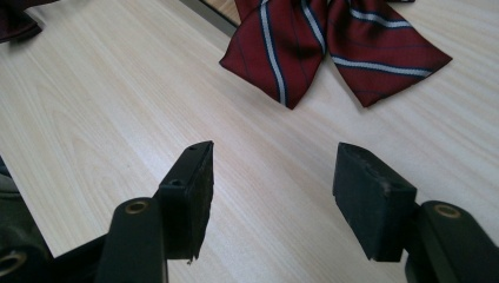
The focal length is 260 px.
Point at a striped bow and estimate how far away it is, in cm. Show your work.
Pixel: (290, 30)
Edge pixels: (225, 54), (446, 54)
Size in the image = 446 - 225 = 221 px
True size ~ 14.4 cm
Distance = focal length * true size / size in the image = 260 * 14.4 / 221 = 16.9 cm
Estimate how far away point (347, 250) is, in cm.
15.7
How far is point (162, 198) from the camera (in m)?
0.07
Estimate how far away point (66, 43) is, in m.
0.26
